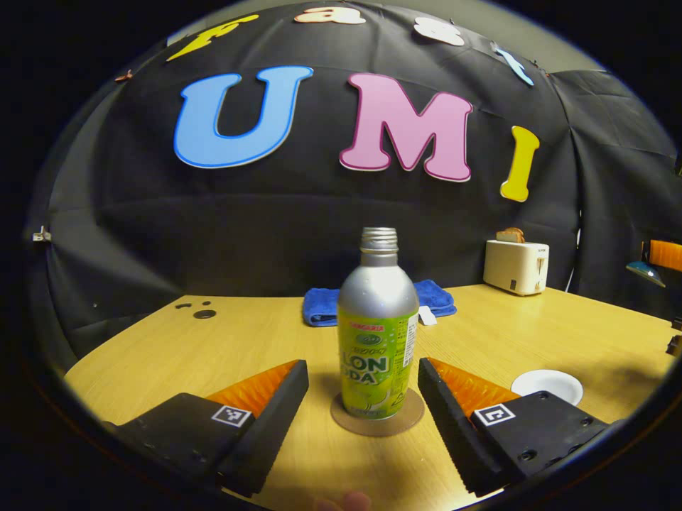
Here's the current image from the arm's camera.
[request] What depth would a depth sensor at the camera report for point (528, 390)?
[reply] From the viewpoint of this photo, point (528, 390) is 5.4 in away.
[request] What distance separates the coaster seen at (378, 426) from the camera?
[reply] In this image, the depth of the coaster seen at (378, 426) is roughly 5.6 in.
[request] From the camera, how far is point (342, 176)?
[reply] Point (342, 176) has a depth from the camera of 18.2 in.
[request] Which is nearer in depth, point (406, 287) or the table seen at (207, 355)?
[reply] Of point (406, 287) and the table seen at (207, 355), nearest the camera position is point (406, 287).
[request] Is it the case that point (270, 182) lies farther from the camera than point (450, 331)?
[reply] yep
